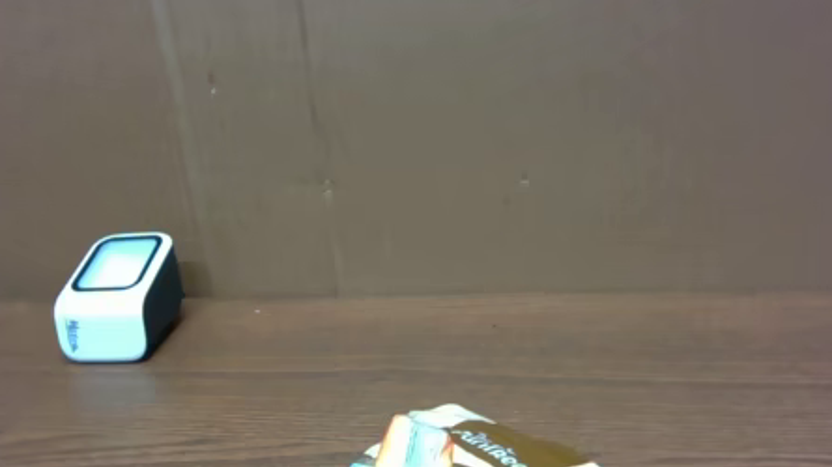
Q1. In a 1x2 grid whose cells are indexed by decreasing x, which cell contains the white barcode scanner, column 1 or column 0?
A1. column 1

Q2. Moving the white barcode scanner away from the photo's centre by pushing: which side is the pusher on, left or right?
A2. right

